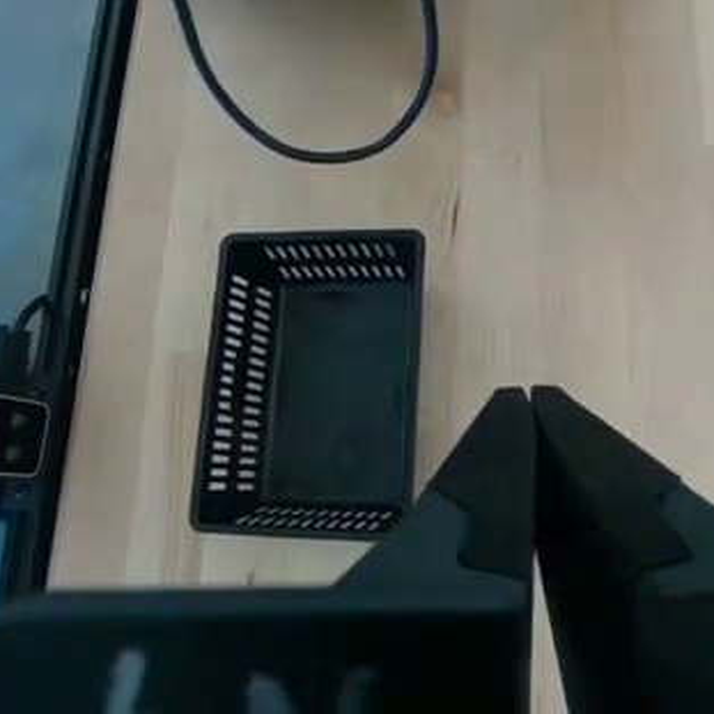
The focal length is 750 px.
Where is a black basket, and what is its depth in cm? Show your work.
Pixel: (306, 451)
Edge pixels: (207, 376), (416, 386)
Size in pixels = √((416 - 207)² + (386 - 376)²) = 209 px
True size ≈ 11.3 cm
Distance from the camera = focal length × true size / size in pixels = 750 × 11.3 / 209 = 40.6 cm
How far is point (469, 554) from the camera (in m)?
0.061
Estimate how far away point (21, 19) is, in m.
1.641
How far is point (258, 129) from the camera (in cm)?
48.0
